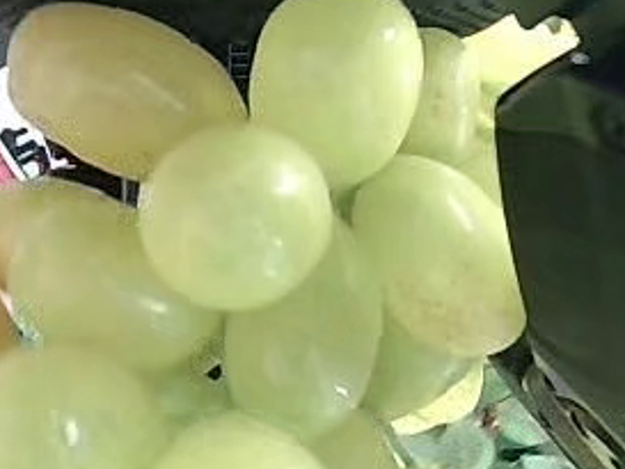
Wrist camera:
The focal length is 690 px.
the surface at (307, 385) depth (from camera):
7.9cm.
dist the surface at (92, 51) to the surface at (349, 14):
2.9cm.
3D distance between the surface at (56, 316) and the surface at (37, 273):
0.5cm.
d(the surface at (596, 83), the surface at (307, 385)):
4.2cm.
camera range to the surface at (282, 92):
7.6cm.
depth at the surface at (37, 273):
7.6cm.
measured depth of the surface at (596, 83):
6.0cm.
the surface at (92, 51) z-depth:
7.6cm.
